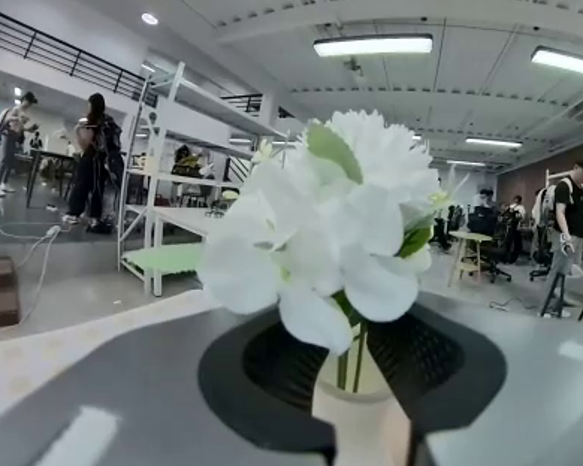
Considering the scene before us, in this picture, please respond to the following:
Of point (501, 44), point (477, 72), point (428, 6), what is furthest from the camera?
point (477, 72)

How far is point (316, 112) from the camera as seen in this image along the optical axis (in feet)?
14.87

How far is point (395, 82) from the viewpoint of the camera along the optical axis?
105.91 inches

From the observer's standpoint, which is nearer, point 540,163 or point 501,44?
point 501,44

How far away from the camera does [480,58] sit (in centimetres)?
152.3

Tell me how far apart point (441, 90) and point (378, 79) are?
1056mm

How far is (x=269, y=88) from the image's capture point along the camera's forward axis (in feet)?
11.16

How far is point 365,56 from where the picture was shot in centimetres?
220.7

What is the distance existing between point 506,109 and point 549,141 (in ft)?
6.13

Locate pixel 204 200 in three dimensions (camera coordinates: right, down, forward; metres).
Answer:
(-1.752, -0.588, 4.543)

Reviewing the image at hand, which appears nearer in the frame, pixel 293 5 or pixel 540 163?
pixel 293 5

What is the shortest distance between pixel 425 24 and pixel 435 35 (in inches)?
8.34

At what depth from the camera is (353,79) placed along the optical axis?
2912 mm

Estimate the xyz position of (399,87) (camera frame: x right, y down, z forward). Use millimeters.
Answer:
(1647, -2287, 2783)

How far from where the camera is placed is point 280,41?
2255 millimetres

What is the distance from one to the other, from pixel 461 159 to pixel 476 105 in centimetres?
141.5

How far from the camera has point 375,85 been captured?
9.596 feet

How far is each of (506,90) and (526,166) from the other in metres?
2.88

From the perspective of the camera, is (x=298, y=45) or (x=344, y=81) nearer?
(x=298, y=45)

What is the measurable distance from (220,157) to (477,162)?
604.9cm

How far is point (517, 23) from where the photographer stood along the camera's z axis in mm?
694

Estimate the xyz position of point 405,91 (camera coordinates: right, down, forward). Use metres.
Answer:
(1.766, -2.236, 2.808)

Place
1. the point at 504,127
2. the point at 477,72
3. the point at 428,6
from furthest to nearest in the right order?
the point at 504,127
the point at 477,72
the point at 428,6
